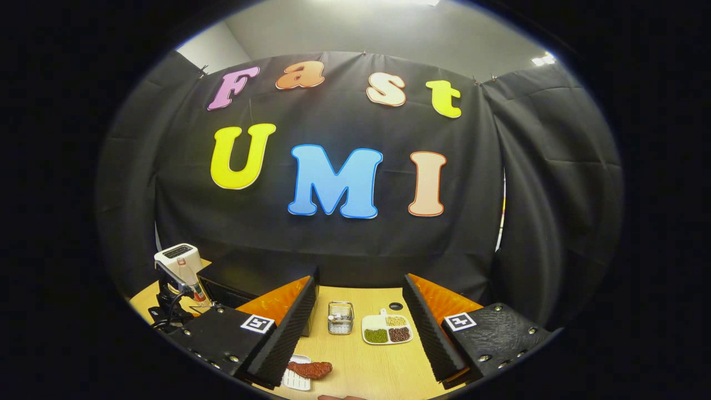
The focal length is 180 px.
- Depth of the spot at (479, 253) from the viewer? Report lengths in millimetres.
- 681 millimetres
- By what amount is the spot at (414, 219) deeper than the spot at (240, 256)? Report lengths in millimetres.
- 163 millimetres
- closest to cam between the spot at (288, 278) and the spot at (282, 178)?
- the spot at (288, 278)
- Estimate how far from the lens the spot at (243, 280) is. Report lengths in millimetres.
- 372 millimetres
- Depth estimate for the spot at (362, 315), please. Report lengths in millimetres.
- 479 millimetres
